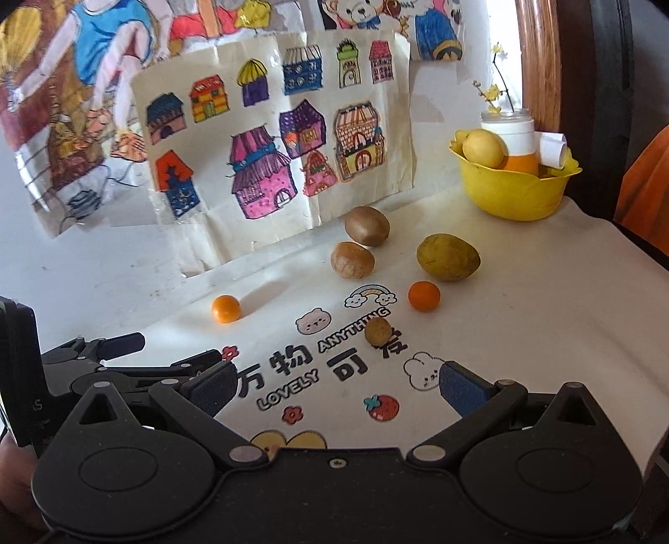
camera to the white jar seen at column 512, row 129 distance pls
34.1 cm.
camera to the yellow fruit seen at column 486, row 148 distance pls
34.8 cm.
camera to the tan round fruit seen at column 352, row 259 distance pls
35.6 cm.
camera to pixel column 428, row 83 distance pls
39.4 cm.
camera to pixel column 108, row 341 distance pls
23.2 cm.
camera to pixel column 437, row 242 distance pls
33.2 cm.
